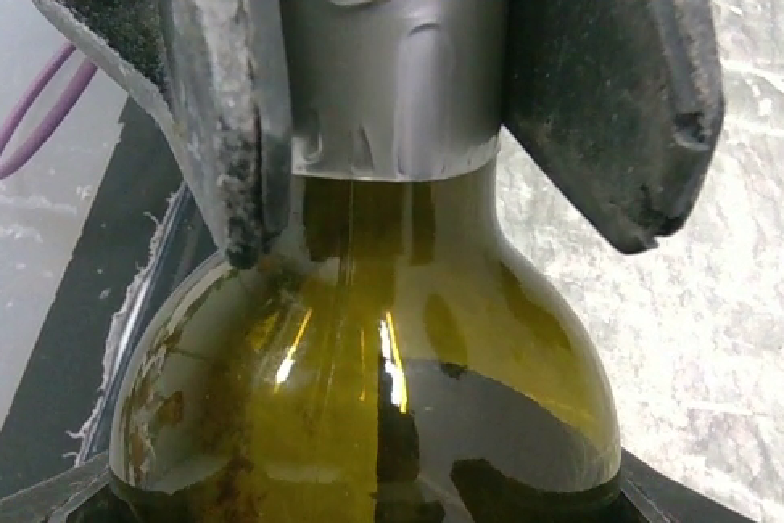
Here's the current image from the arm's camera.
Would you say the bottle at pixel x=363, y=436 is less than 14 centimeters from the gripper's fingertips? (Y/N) Y.
